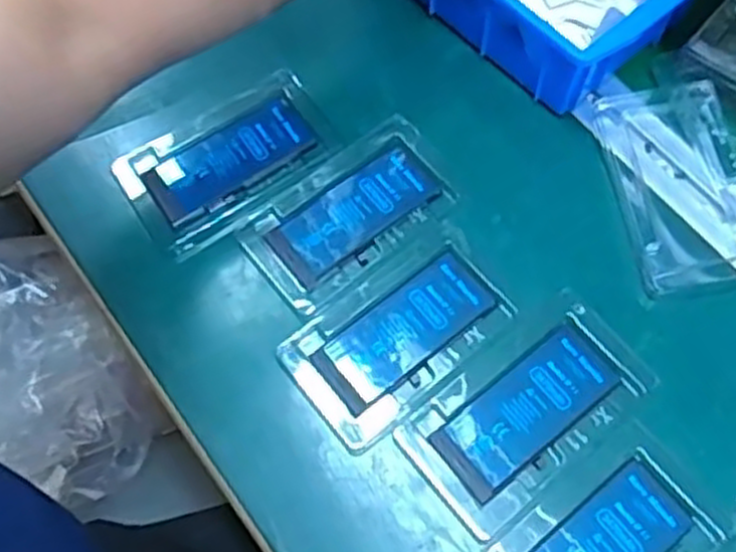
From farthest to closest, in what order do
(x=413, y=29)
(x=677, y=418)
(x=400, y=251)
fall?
(x=413, y=29) → (x=400, y=251) → (x=677, y=418)

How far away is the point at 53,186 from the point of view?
0.496 meters

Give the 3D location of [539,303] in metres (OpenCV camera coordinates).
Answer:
(0.095, 0.015, 0.437)

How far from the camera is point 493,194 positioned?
1.563 feet

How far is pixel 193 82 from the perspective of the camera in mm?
520

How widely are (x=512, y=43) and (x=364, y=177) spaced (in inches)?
4.82

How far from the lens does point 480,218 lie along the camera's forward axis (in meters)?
0.467

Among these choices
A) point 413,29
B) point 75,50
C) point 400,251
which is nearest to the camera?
point 75,50

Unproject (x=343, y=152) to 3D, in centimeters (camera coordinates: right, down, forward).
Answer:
(-1.5, -7.5, 48.5)

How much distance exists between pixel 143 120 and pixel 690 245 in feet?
1.129

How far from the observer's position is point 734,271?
0.432 meters

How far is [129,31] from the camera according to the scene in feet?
1.275

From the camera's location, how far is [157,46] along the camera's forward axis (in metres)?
0.407

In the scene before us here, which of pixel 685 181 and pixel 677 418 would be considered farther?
pixel 685 181

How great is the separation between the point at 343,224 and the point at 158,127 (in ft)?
0.477

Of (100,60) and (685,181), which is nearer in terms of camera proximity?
(100,60)

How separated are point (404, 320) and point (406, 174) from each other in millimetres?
95

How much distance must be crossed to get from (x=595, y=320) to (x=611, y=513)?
0.102 meters

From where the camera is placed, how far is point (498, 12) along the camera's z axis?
474mm

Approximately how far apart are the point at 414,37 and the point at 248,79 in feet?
0.371

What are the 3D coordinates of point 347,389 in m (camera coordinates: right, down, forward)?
(-0.011, 0.061, 0.429)

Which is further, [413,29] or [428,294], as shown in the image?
[413,29]

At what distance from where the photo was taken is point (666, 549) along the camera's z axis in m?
0.384
